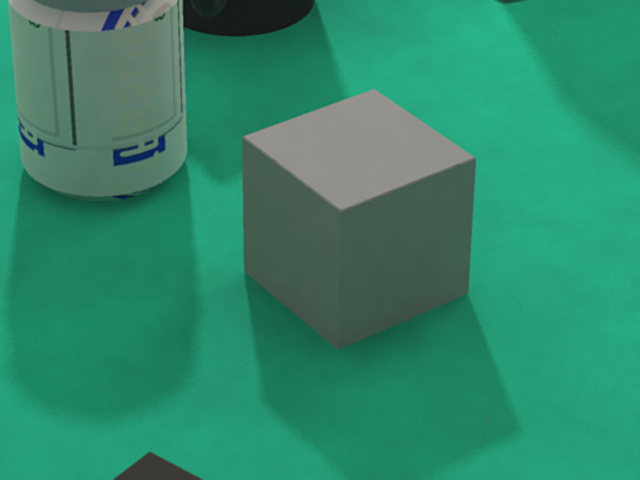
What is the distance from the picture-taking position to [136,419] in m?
0.674

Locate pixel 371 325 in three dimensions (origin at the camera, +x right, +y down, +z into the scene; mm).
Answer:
(17, 29, 709)

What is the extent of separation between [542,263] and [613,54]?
6.25 inches

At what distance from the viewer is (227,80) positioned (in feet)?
2.803

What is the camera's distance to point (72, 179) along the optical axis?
0.768 metres

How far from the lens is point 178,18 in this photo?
29.79 inches

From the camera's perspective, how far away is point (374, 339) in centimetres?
71.0

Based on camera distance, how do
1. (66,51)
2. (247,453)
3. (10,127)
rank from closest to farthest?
1. (247,453)
2. (66,51)
3. (10,127)

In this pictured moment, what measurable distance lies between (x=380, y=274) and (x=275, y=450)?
75mm

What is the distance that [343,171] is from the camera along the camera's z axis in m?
0.693

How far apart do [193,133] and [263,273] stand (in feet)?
0.355

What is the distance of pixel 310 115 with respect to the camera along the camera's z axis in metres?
0.722

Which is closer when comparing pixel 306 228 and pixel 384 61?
pixel 306 228

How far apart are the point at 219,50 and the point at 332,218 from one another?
21.4 cm

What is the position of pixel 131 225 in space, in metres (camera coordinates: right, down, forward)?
(-0.069, -0.005, 0.766)

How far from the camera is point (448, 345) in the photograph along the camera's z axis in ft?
2.322

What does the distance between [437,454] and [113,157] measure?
180 millimetres

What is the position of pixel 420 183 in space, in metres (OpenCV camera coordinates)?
(0.033, -0.019, 0.690)

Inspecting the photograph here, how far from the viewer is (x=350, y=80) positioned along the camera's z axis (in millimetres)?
855

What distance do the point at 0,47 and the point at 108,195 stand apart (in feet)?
0.441

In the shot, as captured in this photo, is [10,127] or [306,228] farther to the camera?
[10,127]

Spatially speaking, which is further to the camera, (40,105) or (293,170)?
(40,105)

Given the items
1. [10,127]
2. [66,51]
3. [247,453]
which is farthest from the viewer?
[10,127]
